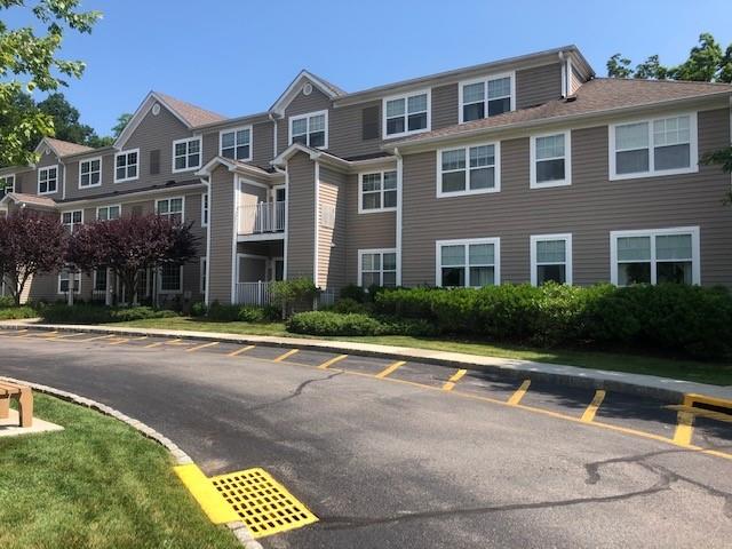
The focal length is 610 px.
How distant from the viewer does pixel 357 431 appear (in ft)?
25.1

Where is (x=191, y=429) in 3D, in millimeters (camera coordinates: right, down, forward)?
(-2233, 1984, 7766)

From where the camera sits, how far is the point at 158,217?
89.3 ft

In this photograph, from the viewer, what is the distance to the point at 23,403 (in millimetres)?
7047

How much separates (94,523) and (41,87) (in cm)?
588

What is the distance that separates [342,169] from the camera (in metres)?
24.8

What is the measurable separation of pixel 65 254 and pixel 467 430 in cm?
2583

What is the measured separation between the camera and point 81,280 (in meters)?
34.6

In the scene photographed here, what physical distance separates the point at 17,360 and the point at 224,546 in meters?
12.2

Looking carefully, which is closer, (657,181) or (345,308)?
(657,181)

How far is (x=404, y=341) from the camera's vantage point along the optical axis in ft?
56.4

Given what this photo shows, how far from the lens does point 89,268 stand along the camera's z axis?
2739 centimetres

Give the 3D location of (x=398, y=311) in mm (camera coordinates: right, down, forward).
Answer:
(1076, 1227, 20031)

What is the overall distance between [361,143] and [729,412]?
1978 centimetres

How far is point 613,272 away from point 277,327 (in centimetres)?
1107

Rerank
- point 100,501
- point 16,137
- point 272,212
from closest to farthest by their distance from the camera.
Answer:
point 100,501 → point 16,137 → point 272,212

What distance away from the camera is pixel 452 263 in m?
21.0

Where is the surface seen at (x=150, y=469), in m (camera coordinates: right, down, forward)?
(-2.05, 1.85, 5.76)

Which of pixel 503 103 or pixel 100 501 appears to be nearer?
pixel 100 501

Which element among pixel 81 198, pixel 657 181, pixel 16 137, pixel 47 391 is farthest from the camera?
pixel 81 198

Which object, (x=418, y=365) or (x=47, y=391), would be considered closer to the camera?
(x=47, y=391)

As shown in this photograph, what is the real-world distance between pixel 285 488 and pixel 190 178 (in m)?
29.0

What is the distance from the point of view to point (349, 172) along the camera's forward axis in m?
25.0
